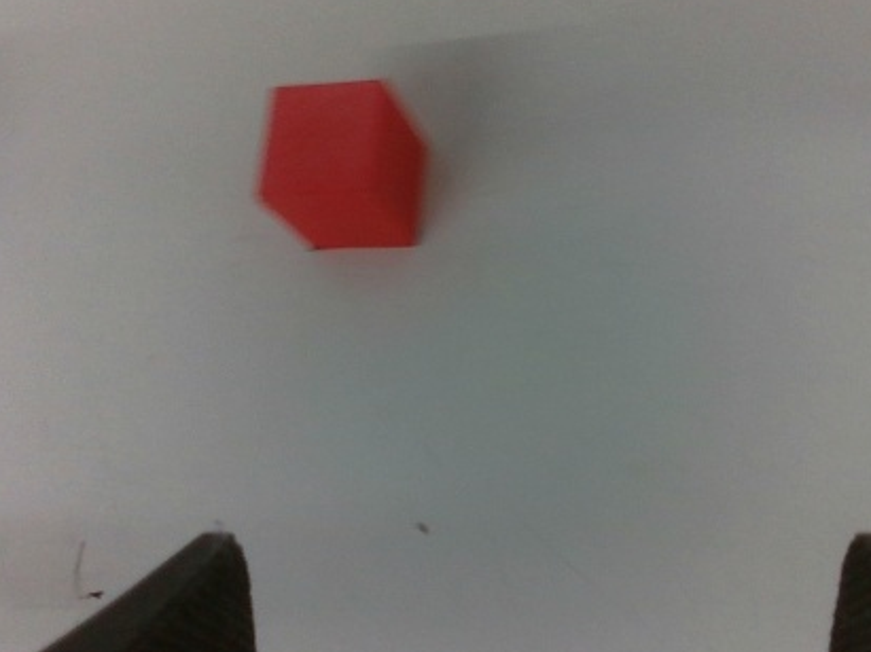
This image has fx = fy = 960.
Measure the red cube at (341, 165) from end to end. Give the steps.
Real span ≈ 6.9 cm
Edges: (341, 83), (341, 246)
Span in pixels = 246 - 83 = 163 px
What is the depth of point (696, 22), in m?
0.412
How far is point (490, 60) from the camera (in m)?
0.429
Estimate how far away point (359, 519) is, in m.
0.381
